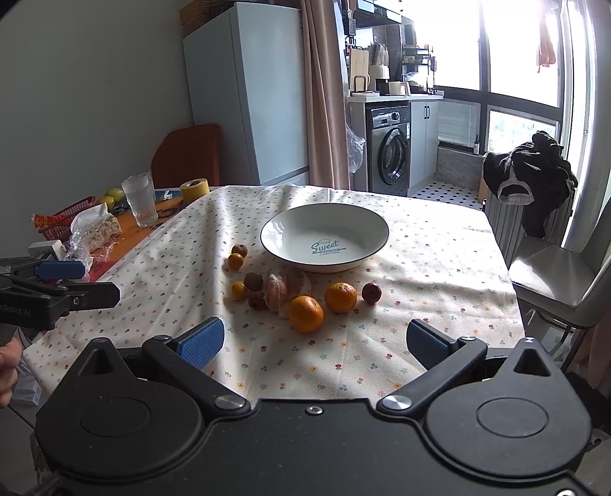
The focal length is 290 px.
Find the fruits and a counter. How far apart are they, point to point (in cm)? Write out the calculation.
Fruits: pixel (305, 314), depth ≈ 31.0 cm
Counter: pixel (439, 267), depth ≈ 40.1 cm
Gap in the image plane ≈ 20.3 cm
Depth gap = 40.1 - 31.0 = 9.1 cm
Straight-line distance = √(gap in the image plane² + depth gap²) = √(20.3² + 9.1²) = 22.2 cm
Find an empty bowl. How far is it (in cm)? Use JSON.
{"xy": [324, 214], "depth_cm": 52.5}
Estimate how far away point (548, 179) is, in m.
0.82
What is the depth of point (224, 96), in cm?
110.7
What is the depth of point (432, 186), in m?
2.56
